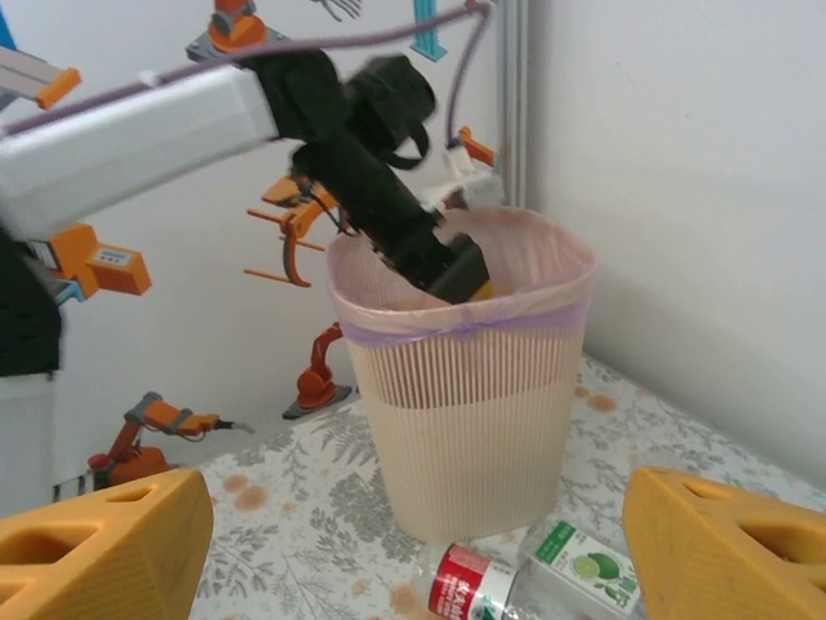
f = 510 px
**Which horizontal and vertical shift centers the end effector on the red-labelled bottle? Give it in m. Just the number. Positive means right and down.**
[0.048, 0.340]

**Find: distance between gripper tips and the bin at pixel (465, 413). Give it in m. Just the number.**
0.376

**How far forward until the jaws are level with the red-labelled bottle? Give it in m. Just the number.**
0.219

